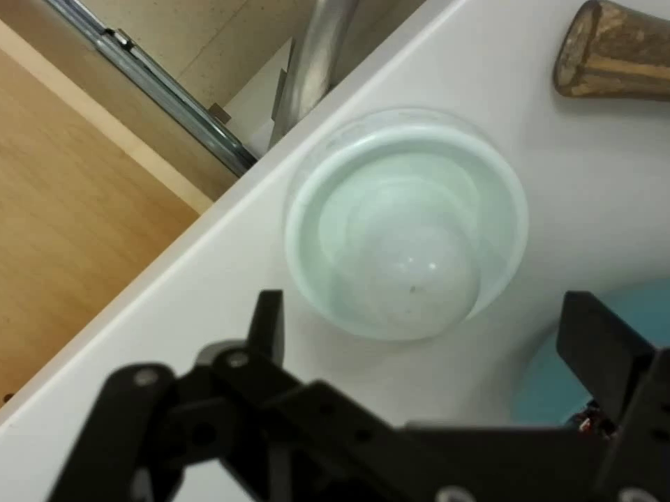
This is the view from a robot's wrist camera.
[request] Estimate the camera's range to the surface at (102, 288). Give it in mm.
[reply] It's roughly 437 millimetres from the lens.
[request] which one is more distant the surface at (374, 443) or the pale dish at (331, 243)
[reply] The more distant is the pale dish at (331, 243).
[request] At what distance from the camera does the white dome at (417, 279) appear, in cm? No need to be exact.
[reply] Approximately 18 centimetres.
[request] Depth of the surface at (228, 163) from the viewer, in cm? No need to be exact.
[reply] That's 39 centimetres.
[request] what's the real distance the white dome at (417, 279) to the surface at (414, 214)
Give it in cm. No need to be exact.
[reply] It's about 3 centimetres.
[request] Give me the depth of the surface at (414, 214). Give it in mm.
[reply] Its depth is about 199 millimetres.
